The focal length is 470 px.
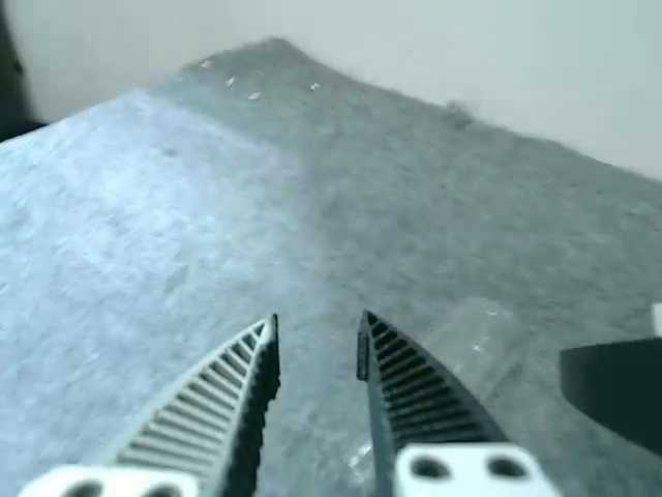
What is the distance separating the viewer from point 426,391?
98mm

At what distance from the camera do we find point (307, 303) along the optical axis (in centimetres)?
28.8

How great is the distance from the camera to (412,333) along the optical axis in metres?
0.28

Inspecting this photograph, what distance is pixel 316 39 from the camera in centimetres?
53.1

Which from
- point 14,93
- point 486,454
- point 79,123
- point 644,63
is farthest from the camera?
point 14,93

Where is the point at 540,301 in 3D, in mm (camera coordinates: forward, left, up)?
(299, -135, -33)

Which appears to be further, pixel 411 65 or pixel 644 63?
pixel 411 65

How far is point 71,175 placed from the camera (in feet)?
1.22

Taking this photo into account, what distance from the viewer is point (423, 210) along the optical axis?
0.36 meters

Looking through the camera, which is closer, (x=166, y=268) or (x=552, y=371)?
(x=552, y=371)

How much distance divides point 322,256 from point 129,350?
0.13 metres

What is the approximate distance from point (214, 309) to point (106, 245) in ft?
0.32

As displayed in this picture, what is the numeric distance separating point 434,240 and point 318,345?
4.85 inches

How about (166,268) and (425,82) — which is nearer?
(166,268)

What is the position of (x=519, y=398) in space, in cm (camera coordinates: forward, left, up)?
(24.9, -10.1, -7.9)

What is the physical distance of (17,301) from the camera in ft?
0.92

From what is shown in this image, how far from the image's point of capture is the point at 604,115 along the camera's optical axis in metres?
0.41

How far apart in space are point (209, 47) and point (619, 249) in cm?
54.7

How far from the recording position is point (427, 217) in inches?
13.94

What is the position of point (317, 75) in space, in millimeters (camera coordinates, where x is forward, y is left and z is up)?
(521, 14, 195)

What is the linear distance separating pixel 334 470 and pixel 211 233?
0.18 metres

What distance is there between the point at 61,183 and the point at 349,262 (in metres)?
0.23

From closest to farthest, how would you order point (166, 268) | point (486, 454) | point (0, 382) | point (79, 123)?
1. point (486, 454)
2. point (0, 382)
3. point (166, 268)
4. point (79, 123)
